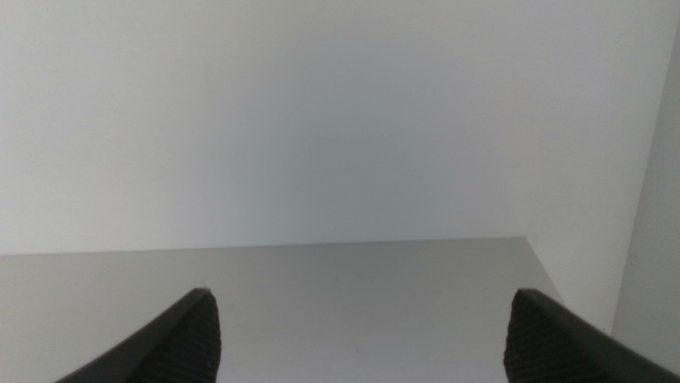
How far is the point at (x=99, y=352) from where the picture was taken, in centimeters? 50.7 centimeters
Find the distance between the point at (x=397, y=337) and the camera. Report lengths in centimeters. 50.7 centimeters
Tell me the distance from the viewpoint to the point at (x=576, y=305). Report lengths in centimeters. 74.4 centimeters
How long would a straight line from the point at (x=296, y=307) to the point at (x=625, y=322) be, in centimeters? 51.6 centimeters
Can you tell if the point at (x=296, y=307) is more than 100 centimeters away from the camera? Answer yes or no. no
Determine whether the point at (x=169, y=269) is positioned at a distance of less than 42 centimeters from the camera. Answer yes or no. no
